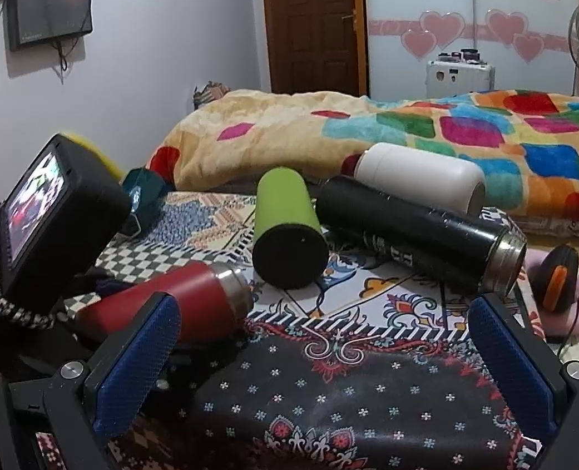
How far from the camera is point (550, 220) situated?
55.6 centimetres

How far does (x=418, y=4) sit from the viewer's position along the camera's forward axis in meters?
1.632

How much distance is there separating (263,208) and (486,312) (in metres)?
0.254

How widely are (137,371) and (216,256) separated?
0.283 metres

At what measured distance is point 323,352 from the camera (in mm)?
234

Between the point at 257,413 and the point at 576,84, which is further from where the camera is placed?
the point at 576,84

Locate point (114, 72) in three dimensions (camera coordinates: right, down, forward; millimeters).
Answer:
(-858, -747, 1360)

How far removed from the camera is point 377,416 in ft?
0.599

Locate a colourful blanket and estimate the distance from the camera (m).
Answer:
(444, 145), 0.671 m

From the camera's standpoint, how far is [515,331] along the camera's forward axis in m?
0.082

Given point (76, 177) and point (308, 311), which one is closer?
point (76, 177)

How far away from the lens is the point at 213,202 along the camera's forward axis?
49.4 cm

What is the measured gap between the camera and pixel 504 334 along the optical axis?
0.083m

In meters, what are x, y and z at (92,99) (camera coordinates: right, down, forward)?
(-0.903, -0.575, 1.278)

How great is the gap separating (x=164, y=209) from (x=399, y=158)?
1.115 feet

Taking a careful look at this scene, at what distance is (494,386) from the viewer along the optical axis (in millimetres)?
181

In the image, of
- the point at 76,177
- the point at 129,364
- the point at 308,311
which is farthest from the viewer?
the point at 308,311

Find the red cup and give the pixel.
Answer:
[198,296]

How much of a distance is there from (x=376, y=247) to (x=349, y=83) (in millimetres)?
2642
